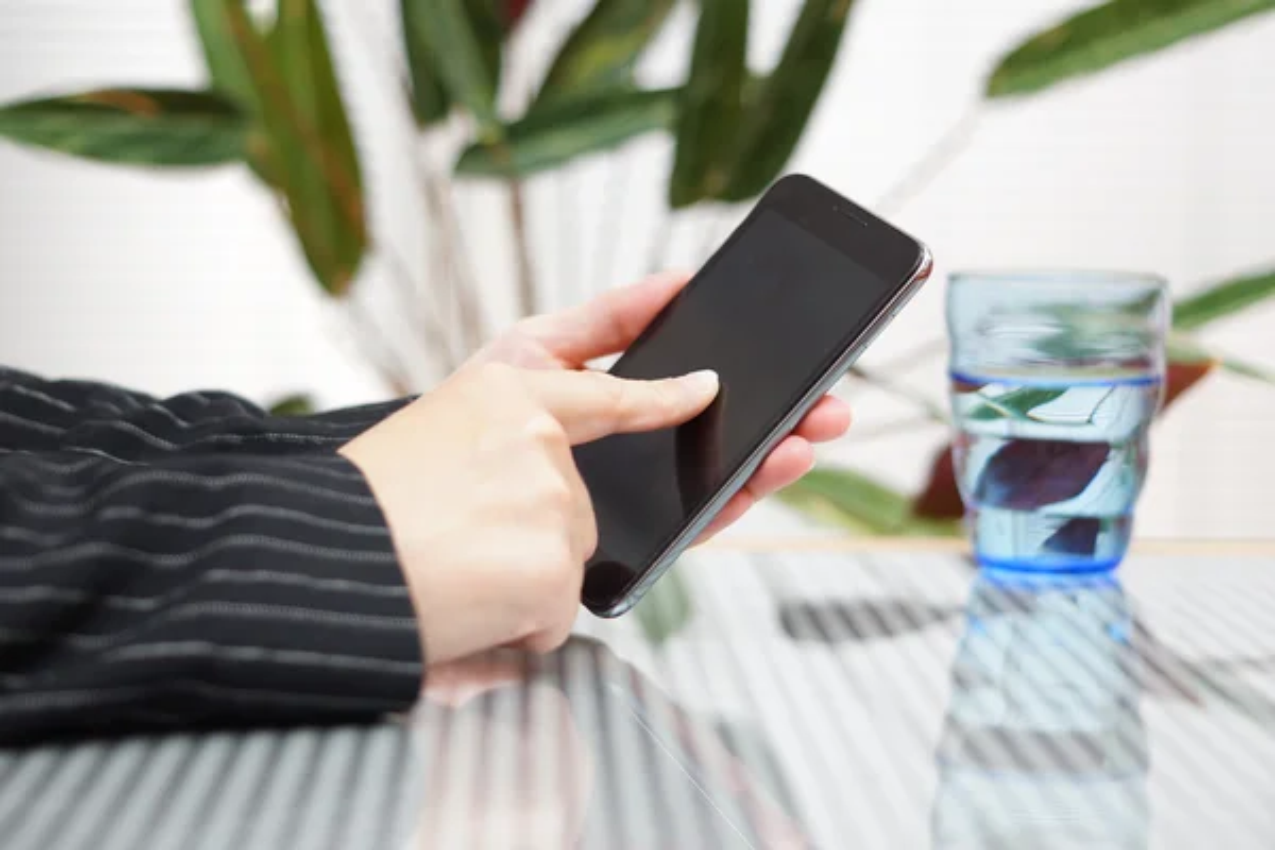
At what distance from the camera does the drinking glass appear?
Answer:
Roughly 707 millimeters
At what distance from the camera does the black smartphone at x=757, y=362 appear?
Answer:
Roughly 657 millimeters
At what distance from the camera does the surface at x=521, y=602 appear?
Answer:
Roughly 567 millimeters
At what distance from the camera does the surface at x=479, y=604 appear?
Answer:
Roughly 563 millimeters
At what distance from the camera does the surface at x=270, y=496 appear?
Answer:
Roughly 559 millimeters
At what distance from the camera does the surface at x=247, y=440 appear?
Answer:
Roughly 711 millimeters
